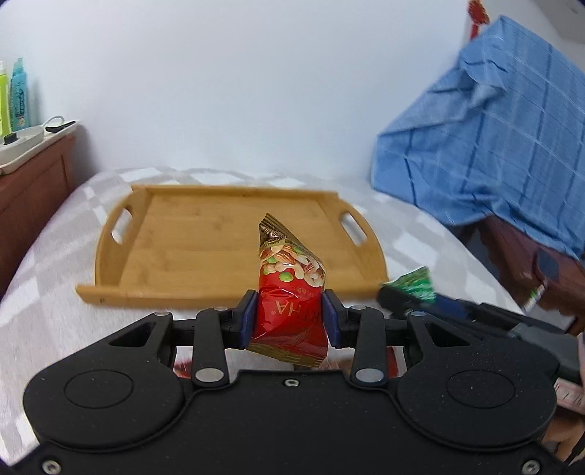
the point at (193, 89) depth (from camera) (centimetres): 54.7
real distance the point at (100, 315) to the point at (115, 213) (centimetres): 14.5
the point at (322, 36) / the point at (347, 172) distance (centimetres): 38.6
the point at (347, 172) depth value (centimetres): 76.3
depth of the point at (400, 189) (centimetres): 66.8
farther from lens, the point at (100, 315) or the point at (322, 36): point at (322, 36)
depth order the point at (93, 86) vs the point at (115, 213) - farther: point at (93, 86)
